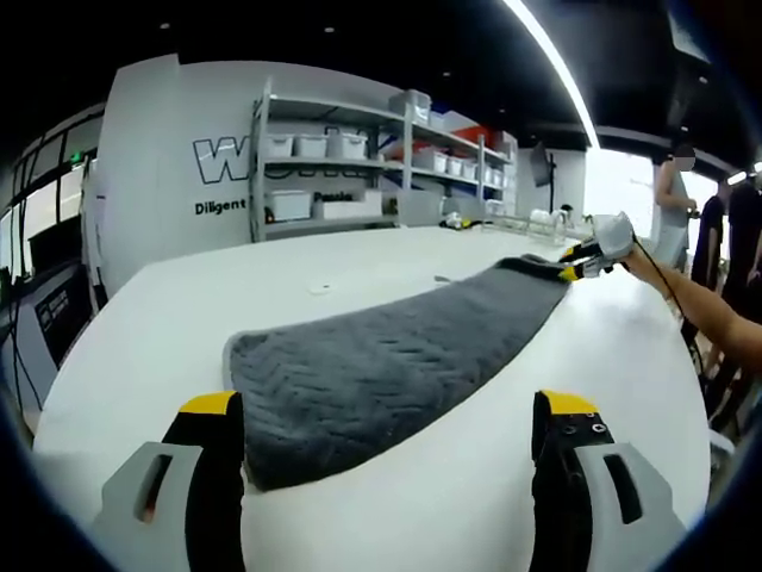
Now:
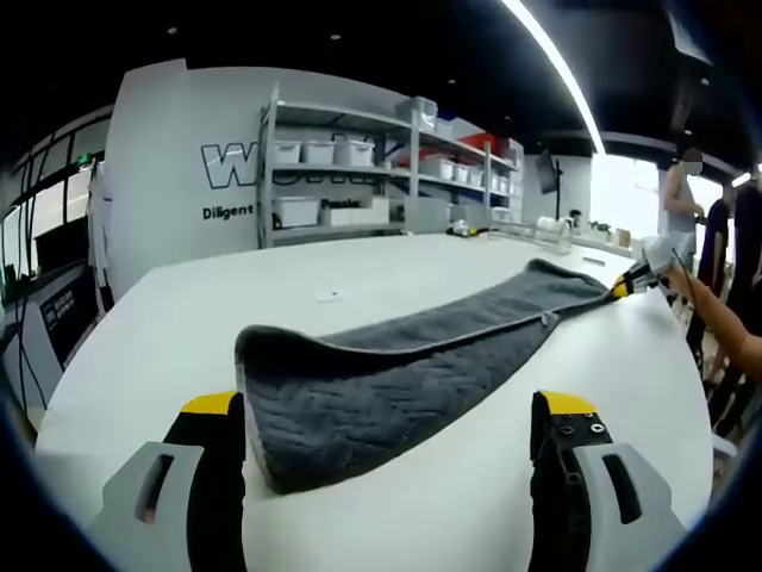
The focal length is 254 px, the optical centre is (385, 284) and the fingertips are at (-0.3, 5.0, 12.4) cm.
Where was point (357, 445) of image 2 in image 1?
[340, 440]
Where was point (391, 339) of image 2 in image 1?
[379, 331]
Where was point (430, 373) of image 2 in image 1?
[417, 367]
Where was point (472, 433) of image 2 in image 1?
[461, 428]
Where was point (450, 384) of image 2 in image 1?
[436, 378]
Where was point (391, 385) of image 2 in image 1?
[376, 379]
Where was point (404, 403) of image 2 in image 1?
[389, 398]
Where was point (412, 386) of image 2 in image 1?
[398, 380]
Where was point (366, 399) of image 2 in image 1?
[350, 394]
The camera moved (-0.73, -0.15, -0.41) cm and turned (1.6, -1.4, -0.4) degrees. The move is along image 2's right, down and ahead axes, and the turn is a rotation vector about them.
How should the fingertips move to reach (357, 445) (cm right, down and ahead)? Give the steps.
Match in image 1: (340, 440)
Lens distortion: too large to triangulate
Depth: about 13.1 cm
Right of the camera: about -1.7 cm
Down from the camera: about 9.7 cm
From the fingertips = (right, down, depth) - fingertips = (-1.7, 9.7, 13.1) - (-0.3, 5.0, 12.4) = (-1.4, 4.7, 0.7) cm
Between the fingers? no
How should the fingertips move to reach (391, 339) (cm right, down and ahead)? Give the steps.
Match in image 1: (379, 331)
Lens distortion: small
Without the rotation = (379, 331) rotated by (-1.6, 1.4, 0.4) degrees = (385, 338)
Parallax in x = 385 - 391 = -6 px, too small to triangulate
Depth: about 26.6 cm
Right of the camera = (x - centre x) * depth / focal length = (391 - 385) * 26.6 / 254 = 0.6 cm
Down from the camera = (y - centre y) * depth / focal length = (339 - 284) * 26.6 / 254 = 5.8 cm
From the fingertips = (right, down, depth) - fingertips = (0.6, 5.8, 26.6) - (-0.3, 5.0, 12.4) = (0.9, 0.8, 14.2) cm
Between the fingers? no
